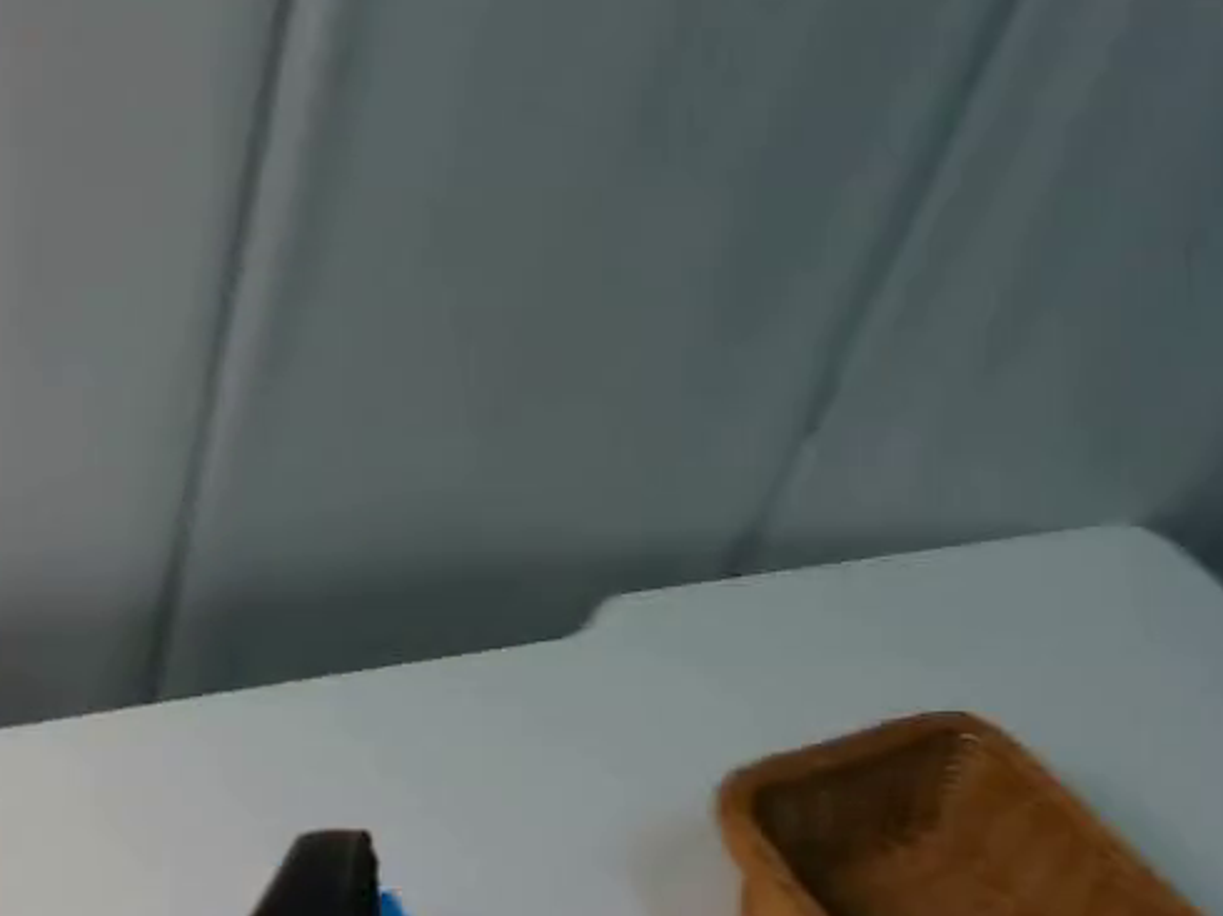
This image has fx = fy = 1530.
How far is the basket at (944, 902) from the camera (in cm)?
75.4
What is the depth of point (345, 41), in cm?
64.9
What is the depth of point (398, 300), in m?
0.753
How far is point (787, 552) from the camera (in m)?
1.027
